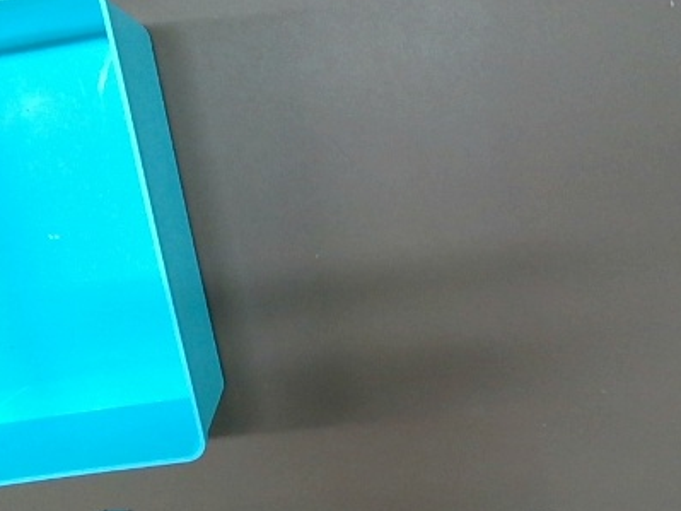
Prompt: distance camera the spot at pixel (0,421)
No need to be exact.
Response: roughly 58 centimeters

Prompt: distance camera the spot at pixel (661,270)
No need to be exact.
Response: roughly 52 centimeters

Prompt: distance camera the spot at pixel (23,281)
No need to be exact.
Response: roughly 55 centimeters

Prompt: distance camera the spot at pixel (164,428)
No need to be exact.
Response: roughly 51 centimeters

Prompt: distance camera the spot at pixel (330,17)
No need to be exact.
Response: roughly 50 centimeters

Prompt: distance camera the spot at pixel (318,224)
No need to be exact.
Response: roughly 53 centimeters

